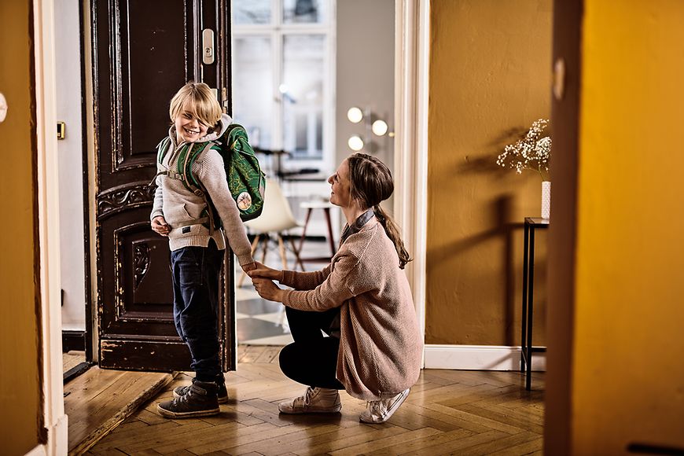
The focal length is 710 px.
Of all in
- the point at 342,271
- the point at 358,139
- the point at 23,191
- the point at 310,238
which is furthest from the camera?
the point at 310,238

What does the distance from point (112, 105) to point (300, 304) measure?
57.0 inches

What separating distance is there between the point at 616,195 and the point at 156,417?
2.05m

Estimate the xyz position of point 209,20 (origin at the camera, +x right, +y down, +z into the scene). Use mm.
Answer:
(-605, -950, 3225)

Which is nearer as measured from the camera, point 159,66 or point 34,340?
point 34,340

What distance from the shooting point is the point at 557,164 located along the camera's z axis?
5.06 feet

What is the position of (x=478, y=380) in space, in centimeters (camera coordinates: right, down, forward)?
(65, 73, 338)

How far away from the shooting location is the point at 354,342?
2625mm

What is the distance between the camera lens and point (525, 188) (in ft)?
11.5

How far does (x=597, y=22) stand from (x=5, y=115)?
5.16ft

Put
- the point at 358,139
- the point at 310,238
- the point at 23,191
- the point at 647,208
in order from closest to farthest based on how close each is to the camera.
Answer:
the point at 647,208 → the point at 23,191 → the point at 358,139 → the point at 310,238

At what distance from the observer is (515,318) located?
11.7ft

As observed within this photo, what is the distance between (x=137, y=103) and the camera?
333cm

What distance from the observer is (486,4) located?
11.2ft

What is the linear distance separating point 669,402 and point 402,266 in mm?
1387

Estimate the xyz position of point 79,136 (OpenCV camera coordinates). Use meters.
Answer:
(-1.37, -0.48, 3.67)

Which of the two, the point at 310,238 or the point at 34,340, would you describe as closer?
the point at 34,340

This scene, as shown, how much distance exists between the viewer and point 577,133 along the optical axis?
1.41 m

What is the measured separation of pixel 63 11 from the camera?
3.61 meters

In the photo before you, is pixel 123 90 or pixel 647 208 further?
pixel 123 90

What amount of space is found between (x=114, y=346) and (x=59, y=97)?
132 centimetres

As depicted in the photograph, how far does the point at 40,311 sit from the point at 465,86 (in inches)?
87.7

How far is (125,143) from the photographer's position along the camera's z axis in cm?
336
